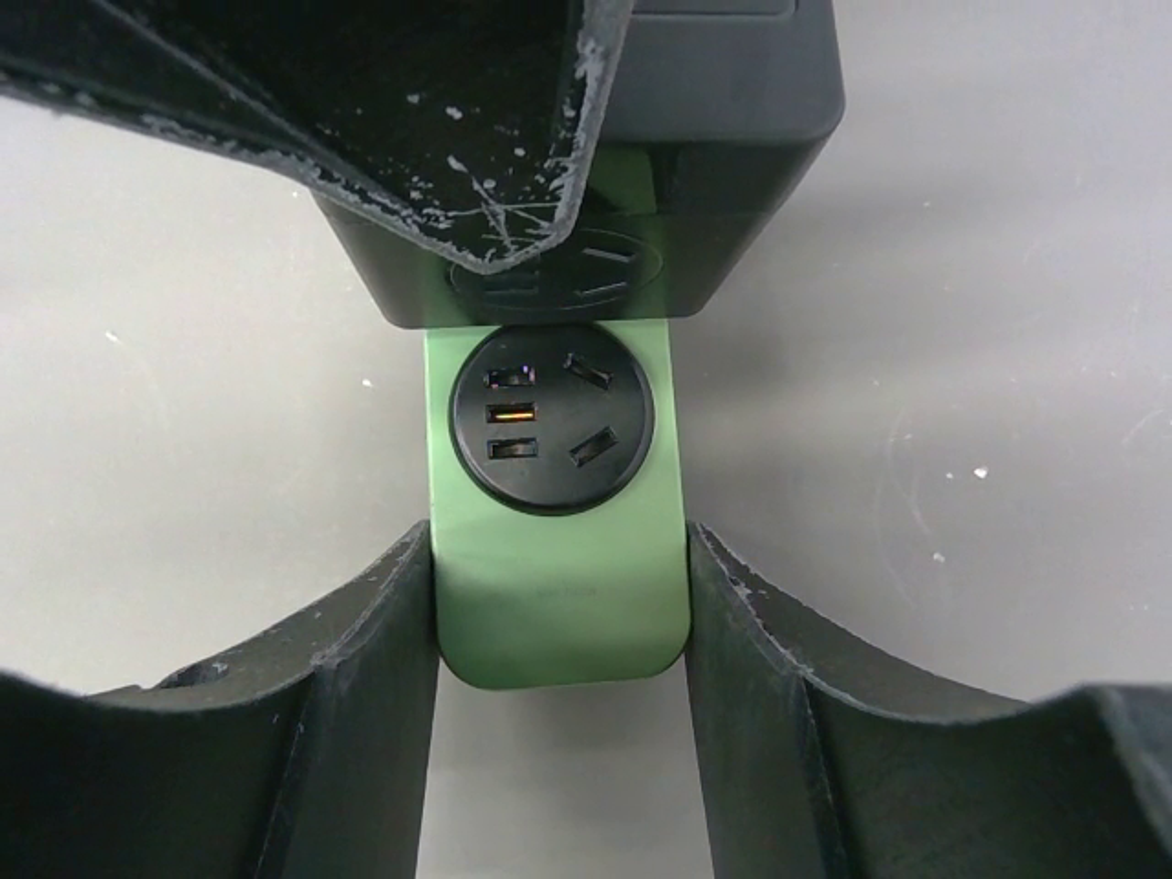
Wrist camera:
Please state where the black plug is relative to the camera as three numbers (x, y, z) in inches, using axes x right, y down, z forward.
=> (-0.2, -0.3, 5.0)
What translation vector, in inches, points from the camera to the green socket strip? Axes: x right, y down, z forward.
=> (-0.3, 1.1, 4.9)
